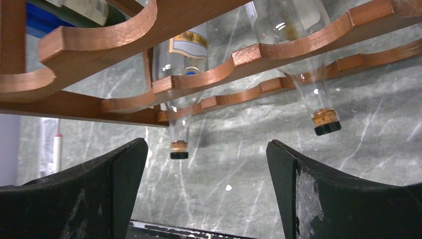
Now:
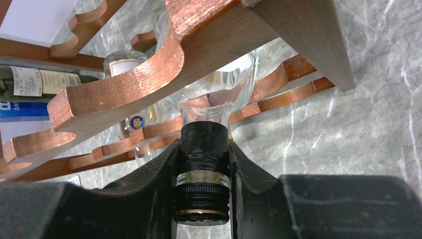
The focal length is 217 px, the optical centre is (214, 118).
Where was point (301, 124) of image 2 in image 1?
[373, 139]
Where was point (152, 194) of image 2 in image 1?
on the gripper
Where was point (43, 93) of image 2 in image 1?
[63, 5]
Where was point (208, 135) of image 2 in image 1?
moved
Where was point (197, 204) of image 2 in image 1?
moved
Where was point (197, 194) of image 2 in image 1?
moved
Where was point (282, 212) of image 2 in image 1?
on the gripper
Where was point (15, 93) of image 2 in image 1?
out of view
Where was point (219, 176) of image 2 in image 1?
moved
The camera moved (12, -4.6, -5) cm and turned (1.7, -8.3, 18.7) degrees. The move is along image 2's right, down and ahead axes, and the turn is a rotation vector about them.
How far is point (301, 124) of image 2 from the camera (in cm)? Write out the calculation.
In image 1: (373, 139)
Lens distortion: small
Without the rotation = (373, 139) rotated by (-1.7, 8.3, -18.7) degrees = (426, 84)
Parallax in x = 426 - 301 = 125 px
Pixels from centre = 426 - 214 = 212 px
Depth = (focal length × move right - pixels from centre × move ahead) / parallax = (217 × 12 - 212 × (-5)) / 125 = (2604 - (-1060)) / 125 = 3664 / 125 = 29.3 cm
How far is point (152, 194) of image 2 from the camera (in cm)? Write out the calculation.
In image 1: it moves with the camera, so can't triangulate
Depth by eye ≈ 7.5 cm
